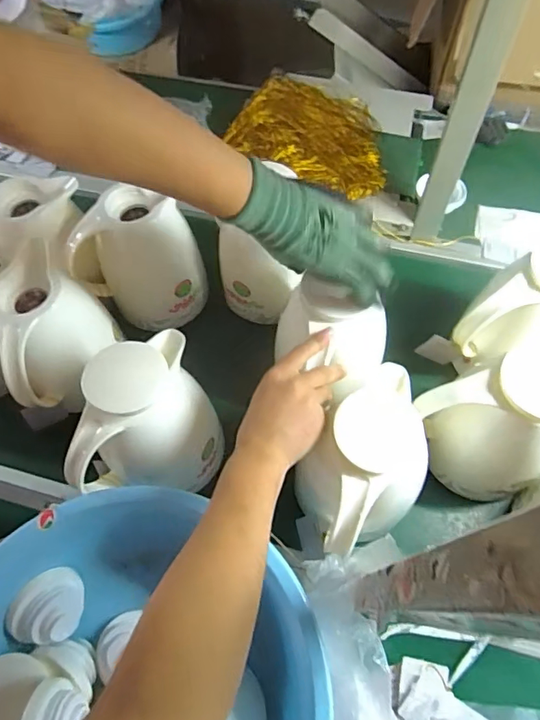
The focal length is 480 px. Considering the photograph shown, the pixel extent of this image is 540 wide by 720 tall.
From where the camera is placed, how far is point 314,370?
0.498 metres

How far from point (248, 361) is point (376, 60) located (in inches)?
29.48

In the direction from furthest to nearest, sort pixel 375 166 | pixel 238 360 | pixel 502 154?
pixel 502 154
pixel 375 166
pixel 238 360

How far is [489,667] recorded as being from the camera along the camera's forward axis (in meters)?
0.535

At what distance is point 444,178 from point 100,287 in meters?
0.530

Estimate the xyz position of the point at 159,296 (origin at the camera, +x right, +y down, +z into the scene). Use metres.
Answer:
(-0.158, -0.091, 0.687)

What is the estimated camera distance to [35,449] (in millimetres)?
669

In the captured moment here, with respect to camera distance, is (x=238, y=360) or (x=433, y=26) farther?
(x=433, y=26)

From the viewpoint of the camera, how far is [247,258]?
0.685 m

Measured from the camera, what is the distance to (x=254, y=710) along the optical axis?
485 mm

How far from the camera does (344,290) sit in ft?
1.693

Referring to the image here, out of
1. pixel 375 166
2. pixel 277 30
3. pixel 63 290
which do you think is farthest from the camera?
pixel 277 30

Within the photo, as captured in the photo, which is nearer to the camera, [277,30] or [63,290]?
[63,290]

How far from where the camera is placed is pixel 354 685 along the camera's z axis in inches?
18.66

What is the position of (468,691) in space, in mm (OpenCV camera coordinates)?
(216, 361, 520)

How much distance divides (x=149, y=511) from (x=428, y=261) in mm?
591

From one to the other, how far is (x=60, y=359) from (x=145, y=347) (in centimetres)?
16.5

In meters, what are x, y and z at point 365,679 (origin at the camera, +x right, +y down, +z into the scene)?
(0.094, 0.313, 0.468)

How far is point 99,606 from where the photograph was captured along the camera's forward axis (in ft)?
1.826

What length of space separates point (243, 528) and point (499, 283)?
41.6 centimetres

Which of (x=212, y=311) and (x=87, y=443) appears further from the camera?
(x=212, y=311)

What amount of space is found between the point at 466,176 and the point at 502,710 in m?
0.807

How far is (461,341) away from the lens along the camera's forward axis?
607mm
